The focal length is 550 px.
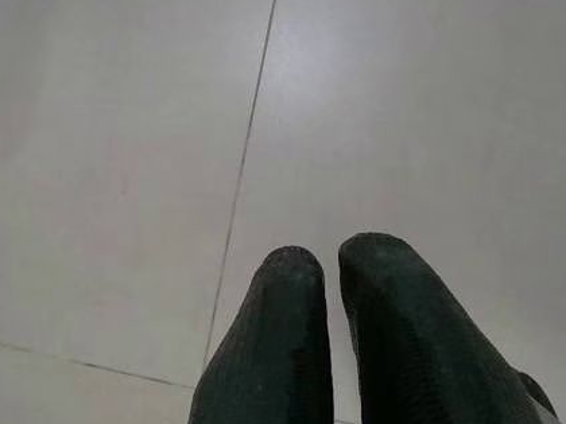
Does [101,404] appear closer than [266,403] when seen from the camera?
No

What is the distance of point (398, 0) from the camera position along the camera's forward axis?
654 millimetres

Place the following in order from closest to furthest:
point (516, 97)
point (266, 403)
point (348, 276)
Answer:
point (266, 403)
point (348, 276)
point (516, 97)

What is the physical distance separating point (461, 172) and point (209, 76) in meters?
0.326

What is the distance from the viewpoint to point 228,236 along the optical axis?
671 mm

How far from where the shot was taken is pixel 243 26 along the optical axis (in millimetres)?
676

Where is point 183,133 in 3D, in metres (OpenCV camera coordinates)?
(-0.120, -0.097, 0.681)

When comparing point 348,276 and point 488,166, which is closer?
point 348,276

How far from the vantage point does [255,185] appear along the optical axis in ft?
2.196

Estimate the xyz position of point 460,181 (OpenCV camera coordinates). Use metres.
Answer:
(0.209, -0.036, 0.636)

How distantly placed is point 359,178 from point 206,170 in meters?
0.185

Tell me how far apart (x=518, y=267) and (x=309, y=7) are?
1.307ft

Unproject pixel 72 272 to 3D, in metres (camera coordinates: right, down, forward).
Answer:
(-0.264, 0.076, 0.701)

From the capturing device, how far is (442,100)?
64.1 cm

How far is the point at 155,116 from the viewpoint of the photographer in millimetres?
687

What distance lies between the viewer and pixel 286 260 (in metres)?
0.091

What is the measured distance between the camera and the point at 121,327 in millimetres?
688

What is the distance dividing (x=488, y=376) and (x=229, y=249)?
616 mm

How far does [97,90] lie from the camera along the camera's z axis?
70.6 cm

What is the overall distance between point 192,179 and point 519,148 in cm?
39.1

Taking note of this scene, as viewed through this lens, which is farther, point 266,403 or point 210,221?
point 210,221

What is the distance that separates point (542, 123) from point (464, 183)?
0.115 metres

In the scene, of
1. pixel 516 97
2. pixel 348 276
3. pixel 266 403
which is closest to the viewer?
pixel 266 403
